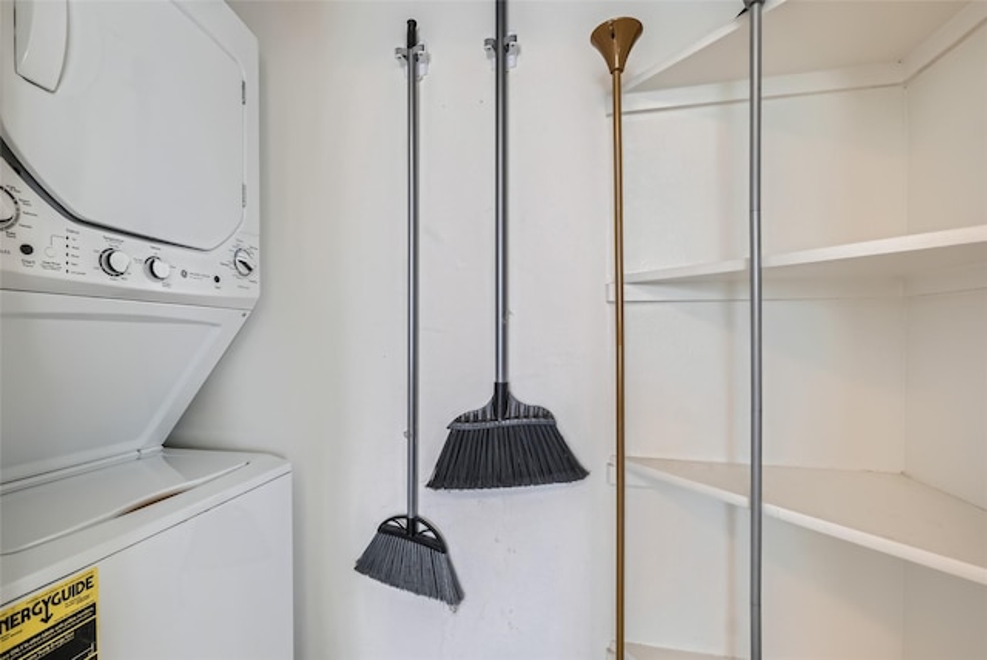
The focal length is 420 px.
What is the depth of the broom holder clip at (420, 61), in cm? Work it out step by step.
Opposite edges: (419, 43), (419, 80)
Physical size ≈ 8.9 cm
Size in the image = 80 - 43 = 37 px
Depth = focal length × physical size / size in the image = 420 × 8.9 / 37 = 101.0 cm
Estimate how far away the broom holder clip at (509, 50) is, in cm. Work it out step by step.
Opposite edges: (483, 48), (520, 48)
Physical size ≈ 8.6 cm
Size in the image = 520 - 483 = 37 px
Depth = focal length × physical size / size in the image = 420 × 8.6 / 37 = 97.6 cm
